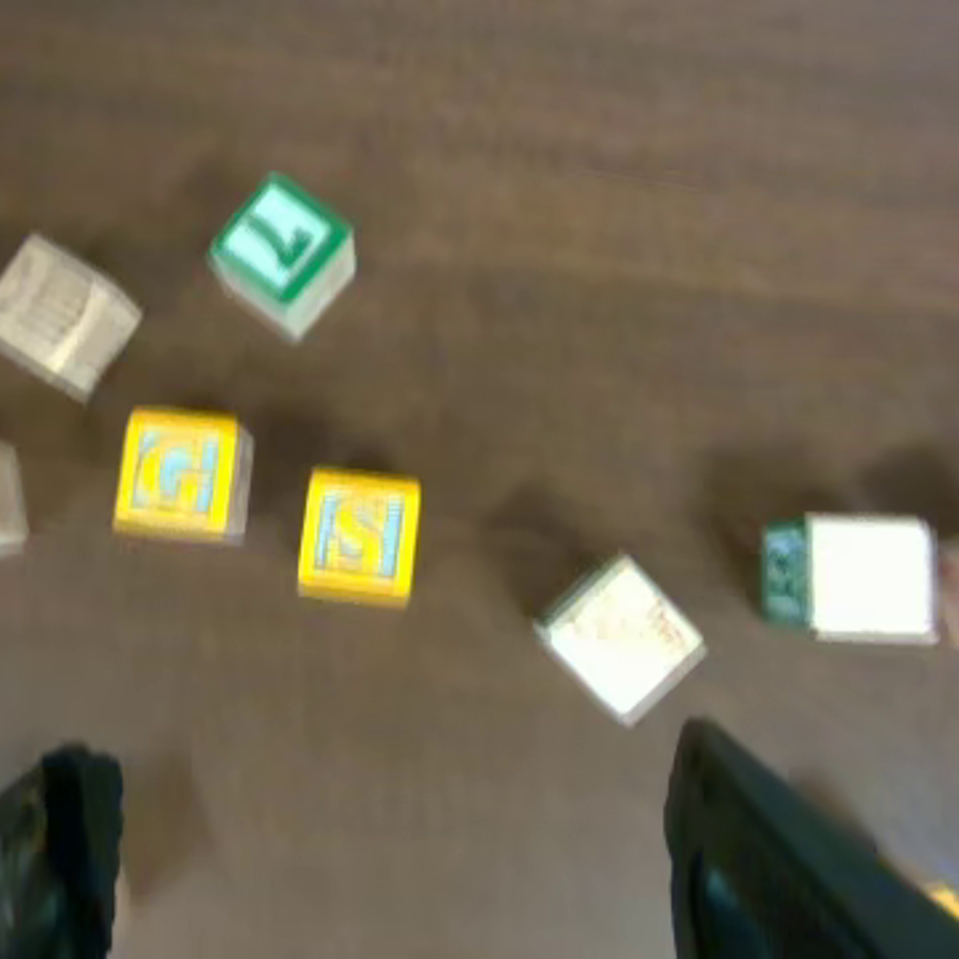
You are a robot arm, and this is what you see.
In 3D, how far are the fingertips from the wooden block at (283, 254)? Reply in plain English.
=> Distance from the fingertips to the wooden block at (283, 254): 0.185 m.
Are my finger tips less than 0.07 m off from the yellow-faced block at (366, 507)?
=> No.
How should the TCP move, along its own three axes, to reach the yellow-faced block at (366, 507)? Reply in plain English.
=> Shift 0.001 m right, 0.038 m down and 0.139 m forward.
